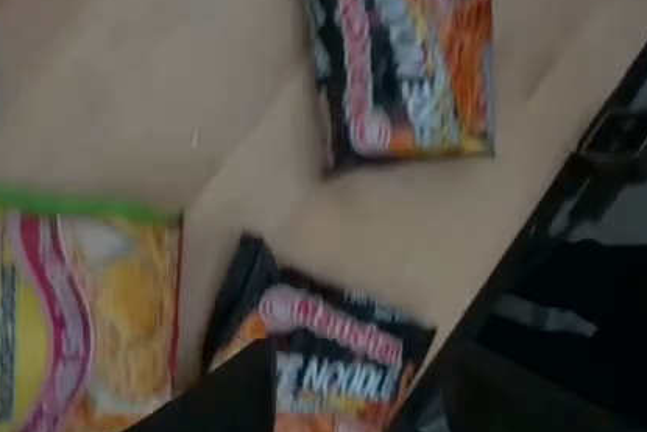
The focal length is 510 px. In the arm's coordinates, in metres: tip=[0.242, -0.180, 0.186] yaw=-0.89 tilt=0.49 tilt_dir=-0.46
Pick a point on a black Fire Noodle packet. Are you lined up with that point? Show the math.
Black Fire Noodle packet: pixel (331, 381)
Going straight down, the gripper lands at: (185, 262)
Gap right in the picture ≈ 0.075 m
Gap up in the picture ≈ -0.071 m
Picture right, in the arm's axes = (cos(yaw), sin(yaw)) = (cos(-0.89), sin(-0.89)) = (0.629, -0.777)
Picture up, in the arm's axes = (-sin(yaw), cos(yaw)) = (0.777, 0.629)
Move = gap right × picture right + gap up × picture up = 0.075 × (0.629, -0.777) + (-0.071) × (0.777, 0.629) = (-0.008, -0.103) m
Target = tip + move = (0.242, -0.180) + (-0.008, -0.103) = (0.234, -0.283) m
Length of the move = √((-0.008)² + (-0.103)²) = 0.103 m
Lined up (within 0.02 m)? 0.103 ≥ 0.02, so no
